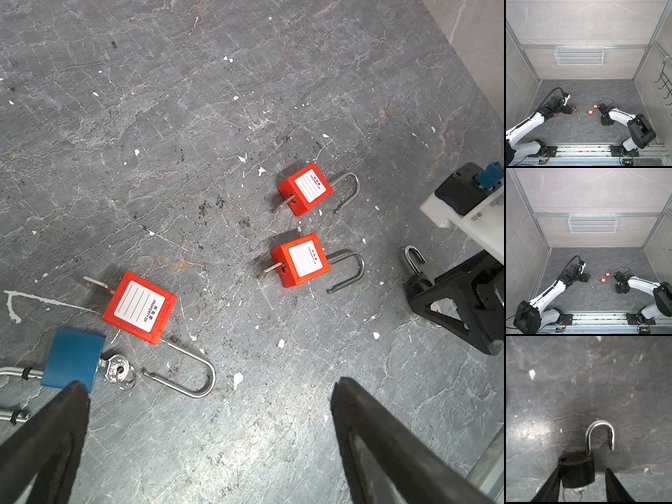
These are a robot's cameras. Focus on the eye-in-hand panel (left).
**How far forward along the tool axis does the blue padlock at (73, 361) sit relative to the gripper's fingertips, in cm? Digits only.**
8.2

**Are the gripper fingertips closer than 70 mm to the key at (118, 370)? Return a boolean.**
false

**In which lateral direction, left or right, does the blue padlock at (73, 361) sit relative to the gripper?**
left

